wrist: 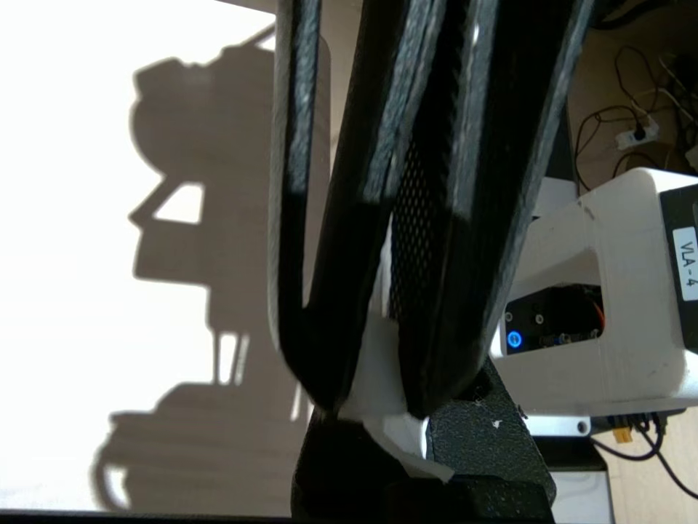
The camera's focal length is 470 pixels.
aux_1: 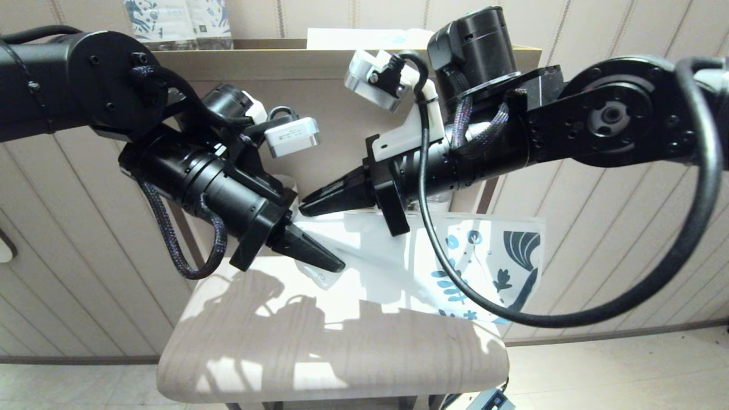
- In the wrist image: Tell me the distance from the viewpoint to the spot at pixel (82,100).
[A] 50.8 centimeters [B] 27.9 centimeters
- [B] 27.9 centimeters
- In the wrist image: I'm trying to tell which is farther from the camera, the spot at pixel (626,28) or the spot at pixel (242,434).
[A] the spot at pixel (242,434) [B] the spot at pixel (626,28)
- [B] the spot at pixel (626,28)
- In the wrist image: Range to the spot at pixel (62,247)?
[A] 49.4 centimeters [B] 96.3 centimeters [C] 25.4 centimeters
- [C] 25.4 centimeters
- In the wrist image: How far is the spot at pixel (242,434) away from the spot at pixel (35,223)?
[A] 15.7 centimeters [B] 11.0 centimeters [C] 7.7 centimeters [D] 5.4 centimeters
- [A] 15.7 centimeters
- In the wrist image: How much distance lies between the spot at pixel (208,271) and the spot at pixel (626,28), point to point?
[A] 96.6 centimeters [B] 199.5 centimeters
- [B] 199.5 centimeters
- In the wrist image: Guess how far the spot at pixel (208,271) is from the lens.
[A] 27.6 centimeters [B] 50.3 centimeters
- [A] 27.6 centimeters
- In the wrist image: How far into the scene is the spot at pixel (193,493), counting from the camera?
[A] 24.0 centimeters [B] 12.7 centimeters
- [A] 24.0 centimeters
